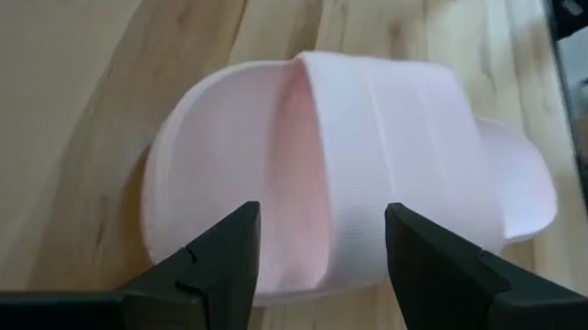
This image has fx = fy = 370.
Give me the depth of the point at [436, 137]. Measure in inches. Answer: 5.7 inches
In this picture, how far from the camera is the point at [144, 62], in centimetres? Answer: 15.4 centimetres
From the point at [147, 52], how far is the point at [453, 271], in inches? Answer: 5.7 inches
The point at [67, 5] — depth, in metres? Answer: 0.143 metres
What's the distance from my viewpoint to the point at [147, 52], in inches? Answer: 6.1 inches
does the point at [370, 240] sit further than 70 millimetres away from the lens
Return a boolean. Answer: true
